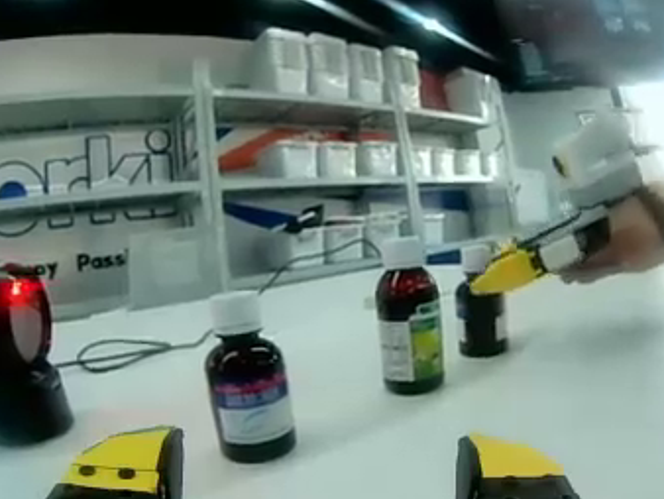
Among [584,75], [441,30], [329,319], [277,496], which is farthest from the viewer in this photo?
[441,30]

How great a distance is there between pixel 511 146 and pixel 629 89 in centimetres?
330.7

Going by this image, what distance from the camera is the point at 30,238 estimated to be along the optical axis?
2018 mm

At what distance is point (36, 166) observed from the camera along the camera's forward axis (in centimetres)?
206.3

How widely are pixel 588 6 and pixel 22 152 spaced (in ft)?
9.439

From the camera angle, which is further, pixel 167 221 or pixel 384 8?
pixel 384 8

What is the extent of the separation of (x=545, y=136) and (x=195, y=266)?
4028mm

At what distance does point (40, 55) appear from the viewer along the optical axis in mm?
2073

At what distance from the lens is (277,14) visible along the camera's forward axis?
308.2 centimetres

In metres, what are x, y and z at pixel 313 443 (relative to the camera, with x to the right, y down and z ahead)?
(-0.010, 0.118, 0.235)

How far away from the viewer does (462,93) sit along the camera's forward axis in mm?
3932

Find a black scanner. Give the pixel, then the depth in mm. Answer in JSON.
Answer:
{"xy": [12, 354], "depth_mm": 223}

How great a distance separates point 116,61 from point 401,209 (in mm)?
2335

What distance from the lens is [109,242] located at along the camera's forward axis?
232.5 cm

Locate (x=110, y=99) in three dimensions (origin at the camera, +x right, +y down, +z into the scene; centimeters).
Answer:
(-123.3, -86.7, 201.0)

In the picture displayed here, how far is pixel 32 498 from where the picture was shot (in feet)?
0.508

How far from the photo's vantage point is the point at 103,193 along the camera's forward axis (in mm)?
2064

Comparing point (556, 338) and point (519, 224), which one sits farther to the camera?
point (519, 224)

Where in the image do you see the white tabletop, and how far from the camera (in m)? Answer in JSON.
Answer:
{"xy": [651, 393], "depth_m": 0.202}
